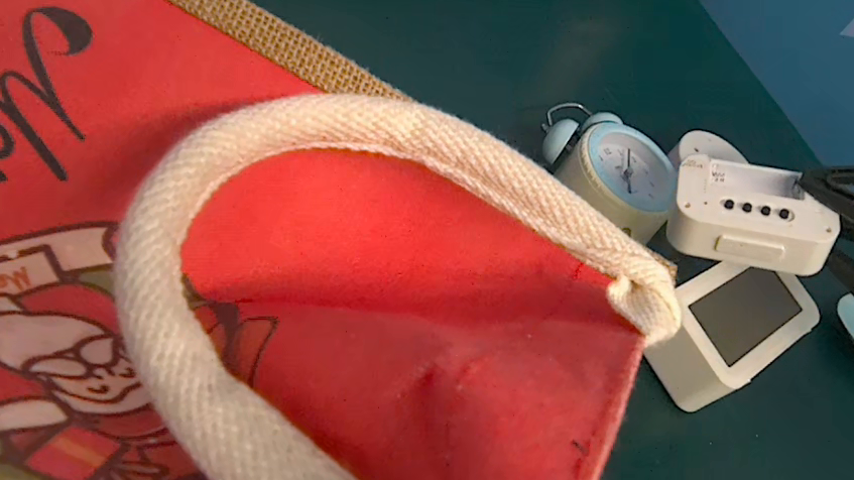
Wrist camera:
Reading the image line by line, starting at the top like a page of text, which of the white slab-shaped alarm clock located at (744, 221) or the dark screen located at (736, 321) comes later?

The dark screen.

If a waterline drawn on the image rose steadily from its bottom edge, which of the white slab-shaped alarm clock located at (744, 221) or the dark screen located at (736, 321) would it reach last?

The white slab-shaped alarm clock.

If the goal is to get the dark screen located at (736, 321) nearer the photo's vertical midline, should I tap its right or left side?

Right.

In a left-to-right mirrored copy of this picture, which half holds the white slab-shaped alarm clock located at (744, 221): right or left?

Left.

